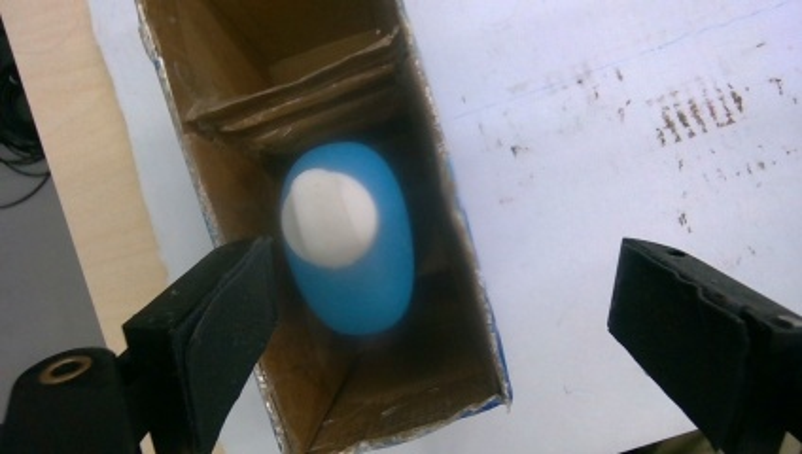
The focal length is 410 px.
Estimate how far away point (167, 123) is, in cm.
35.0
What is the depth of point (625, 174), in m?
0.33
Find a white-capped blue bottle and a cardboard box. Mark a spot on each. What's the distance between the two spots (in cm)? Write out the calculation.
White-capped blue bottle: pixel (347, 231), depth ≈ 13.6 cm
Cardboard box: pixel (275, 101), depth ≈ 19.1 cm
Offset across the image ≈ 7.3 cm
Depth offset = 19.1 - 13.6 = 5.5 cm
Total distance = √(offset across the image² + depth offset²) = √(7.3² + 5.5²) = 9.1 cm
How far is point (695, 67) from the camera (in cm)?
32.6
